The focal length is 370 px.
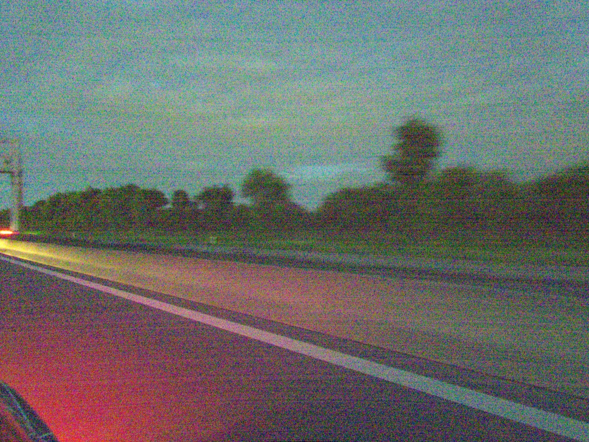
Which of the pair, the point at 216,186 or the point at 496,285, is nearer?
the point at 496,285

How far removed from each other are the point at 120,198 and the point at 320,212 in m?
51.2

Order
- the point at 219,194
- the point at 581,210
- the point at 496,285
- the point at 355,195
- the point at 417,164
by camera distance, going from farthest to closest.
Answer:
the point at 219,194, the point at 355,195, the point at 417,164, the point at 581,210, the point at 496,285

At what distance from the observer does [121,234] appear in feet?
228

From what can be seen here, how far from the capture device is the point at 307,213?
135 ft

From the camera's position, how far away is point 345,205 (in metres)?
33.8

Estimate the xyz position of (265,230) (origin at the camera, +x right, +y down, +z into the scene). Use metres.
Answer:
(-3.20, 1.08, 41.92)

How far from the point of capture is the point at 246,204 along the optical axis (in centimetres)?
4662

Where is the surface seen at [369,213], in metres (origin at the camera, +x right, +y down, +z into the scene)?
(6.62, -0.67, 32.33)

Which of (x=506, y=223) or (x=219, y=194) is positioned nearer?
(x=506, y=223)

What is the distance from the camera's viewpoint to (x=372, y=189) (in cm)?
3359

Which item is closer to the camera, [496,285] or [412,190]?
[496,285]

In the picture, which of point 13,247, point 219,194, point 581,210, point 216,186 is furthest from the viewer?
point 216,186

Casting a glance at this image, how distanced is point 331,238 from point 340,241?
1.42 meters

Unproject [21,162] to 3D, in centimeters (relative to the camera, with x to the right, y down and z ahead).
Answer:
(-1956, -405, 2712)

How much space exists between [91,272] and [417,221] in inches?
928

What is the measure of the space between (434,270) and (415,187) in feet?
76.5

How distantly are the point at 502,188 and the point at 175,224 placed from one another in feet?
149

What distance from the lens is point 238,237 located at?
145 ft

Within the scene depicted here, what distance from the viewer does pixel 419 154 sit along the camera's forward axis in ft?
94.2

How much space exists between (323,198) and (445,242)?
13.2 m

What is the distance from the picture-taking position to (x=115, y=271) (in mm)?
10142

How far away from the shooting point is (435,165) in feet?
102
